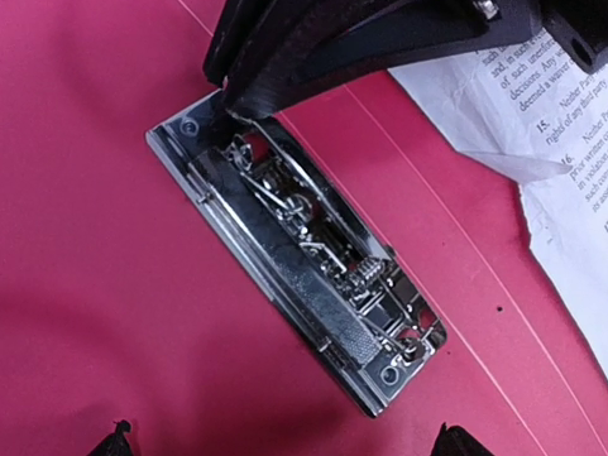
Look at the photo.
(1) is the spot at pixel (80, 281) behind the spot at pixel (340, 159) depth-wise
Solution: No
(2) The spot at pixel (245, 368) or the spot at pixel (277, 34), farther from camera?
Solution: The spot at pixel (245, 368)
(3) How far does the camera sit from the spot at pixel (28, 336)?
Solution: 9.4 cm
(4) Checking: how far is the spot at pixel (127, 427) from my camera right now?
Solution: 9.5 cm
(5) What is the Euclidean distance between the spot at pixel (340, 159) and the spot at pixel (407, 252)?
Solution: 3.3 cm
